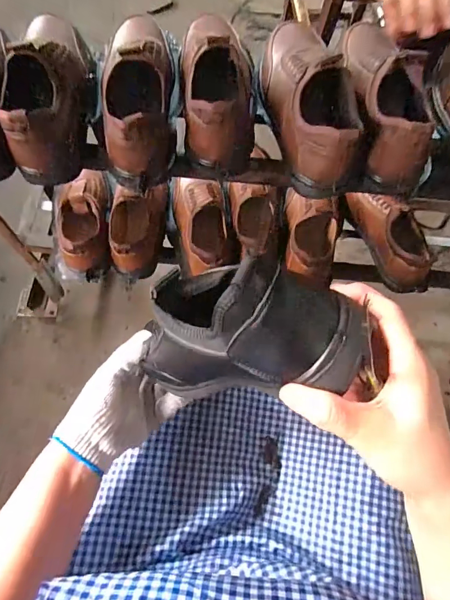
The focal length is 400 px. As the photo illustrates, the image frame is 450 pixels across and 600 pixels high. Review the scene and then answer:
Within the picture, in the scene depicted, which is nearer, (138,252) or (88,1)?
(138,252)

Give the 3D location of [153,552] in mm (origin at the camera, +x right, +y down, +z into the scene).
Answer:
(-75, 265, 421)

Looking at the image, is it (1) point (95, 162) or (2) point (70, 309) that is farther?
(2) point (70, 309)

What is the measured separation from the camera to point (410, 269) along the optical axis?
716mm

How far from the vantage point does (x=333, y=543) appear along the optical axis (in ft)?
1.46

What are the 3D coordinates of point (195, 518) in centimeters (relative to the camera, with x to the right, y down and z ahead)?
(-3.3, 24.6, 45.0)

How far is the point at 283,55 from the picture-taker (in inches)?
21.60

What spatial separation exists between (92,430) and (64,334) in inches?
27.64

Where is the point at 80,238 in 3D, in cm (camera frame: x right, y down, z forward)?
(-26.2, -11.1, 72.7)

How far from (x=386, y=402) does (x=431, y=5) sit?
55.5 centimetres

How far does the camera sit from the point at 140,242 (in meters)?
0.75

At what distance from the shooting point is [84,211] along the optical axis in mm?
744

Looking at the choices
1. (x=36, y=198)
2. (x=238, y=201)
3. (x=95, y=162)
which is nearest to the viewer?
(x=95, y=162)

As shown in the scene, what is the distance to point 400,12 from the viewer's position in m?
0.53

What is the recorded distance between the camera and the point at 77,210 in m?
0.74

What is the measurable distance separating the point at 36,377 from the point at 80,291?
0.24 m

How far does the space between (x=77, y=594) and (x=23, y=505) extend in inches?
6.08

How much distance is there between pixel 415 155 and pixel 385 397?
351mm

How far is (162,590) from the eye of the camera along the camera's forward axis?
0.26 metres

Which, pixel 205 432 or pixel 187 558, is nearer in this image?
pixel 187 558

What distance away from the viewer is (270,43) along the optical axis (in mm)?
579

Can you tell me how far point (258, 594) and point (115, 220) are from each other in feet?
2.04

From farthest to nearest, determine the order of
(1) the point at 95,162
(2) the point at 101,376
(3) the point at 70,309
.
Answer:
(3) the point at 70,309, (1) the point at 95,162, (2) the point at 101,376
